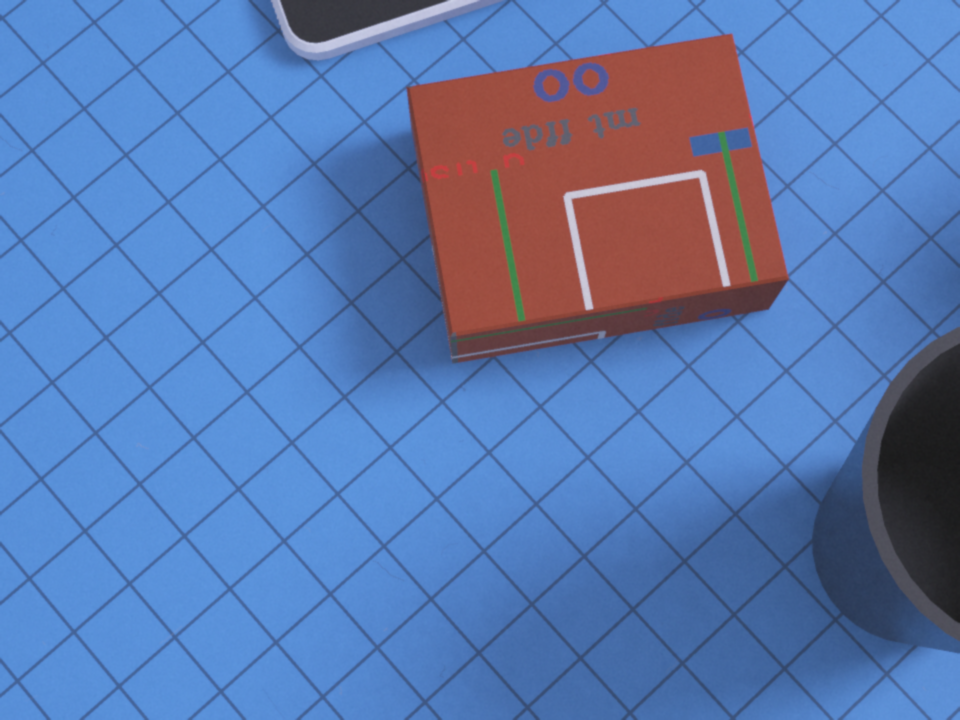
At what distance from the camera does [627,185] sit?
1.311 ft

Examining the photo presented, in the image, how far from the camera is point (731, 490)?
412mm

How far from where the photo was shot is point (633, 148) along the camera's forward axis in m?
0.402

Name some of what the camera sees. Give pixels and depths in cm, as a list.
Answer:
- box (595,198): 39.9 cm

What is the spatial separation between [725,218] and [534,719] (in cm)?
13.5

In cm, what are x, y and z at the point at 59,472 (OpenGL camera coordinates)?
(-11.0, -2.9, -41.4)

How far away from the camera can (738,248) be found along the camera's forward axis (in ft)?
1.298

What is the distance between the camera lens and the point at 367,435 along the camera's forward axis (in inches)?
16.37

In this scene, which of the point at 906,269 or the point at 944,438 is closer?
the point at 944,438

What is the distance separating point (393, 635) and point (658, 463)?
8.2cm

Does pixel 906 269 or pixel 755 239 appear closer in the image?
pixel 755 239

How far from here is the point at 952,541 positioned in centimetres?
40.5

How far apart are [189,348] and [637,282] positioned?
121mm

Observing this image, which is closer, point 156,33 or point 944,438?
point 944,438

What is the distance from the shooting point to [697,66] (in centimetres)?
40.7

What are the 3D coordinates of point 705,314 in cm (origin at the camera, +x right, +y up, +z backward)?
(5.9, 1.2, -41.5)

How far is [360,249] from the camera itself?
0.428 m

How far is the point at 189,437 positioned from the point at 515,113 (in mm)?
120
